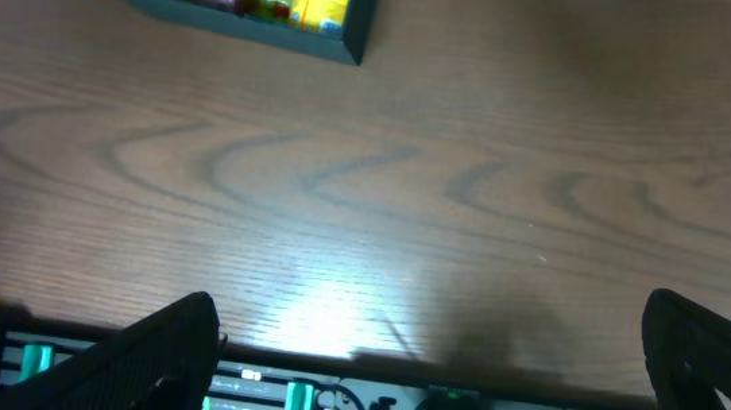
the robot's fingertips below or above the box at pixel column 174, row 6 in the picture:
below
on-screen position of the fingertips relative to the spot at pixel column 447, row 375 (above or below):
above
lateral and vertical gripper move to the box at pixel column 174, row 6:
21 cm to the left and 4 cm up
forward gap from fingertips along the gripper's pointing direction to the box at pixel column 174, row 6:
30 cm
